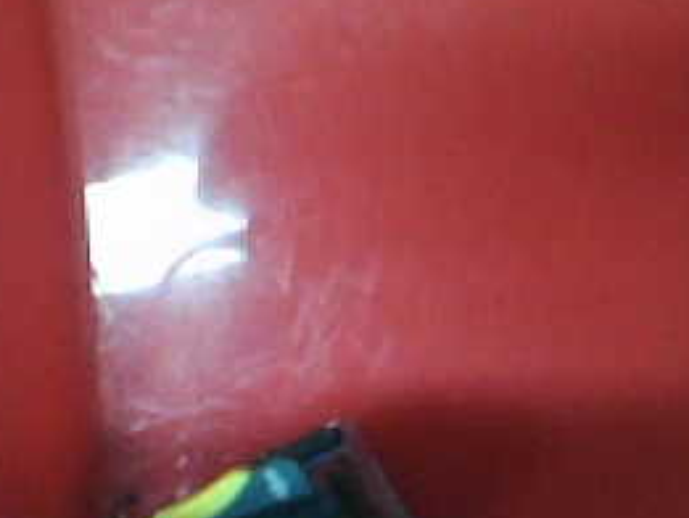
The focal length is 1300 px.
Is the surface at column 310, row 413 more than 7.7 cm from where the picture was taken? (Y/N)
Y.
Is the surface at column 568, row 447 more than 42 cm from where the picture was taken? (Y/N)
N.
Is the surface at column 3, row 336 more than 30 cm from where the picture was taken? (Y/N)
N.
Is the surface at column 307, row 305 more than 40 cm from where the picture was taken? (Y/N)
N.
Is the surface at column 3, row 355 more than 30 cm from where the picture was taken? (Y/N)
N.
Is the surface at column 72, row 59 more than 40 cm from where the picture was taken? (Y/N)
N.
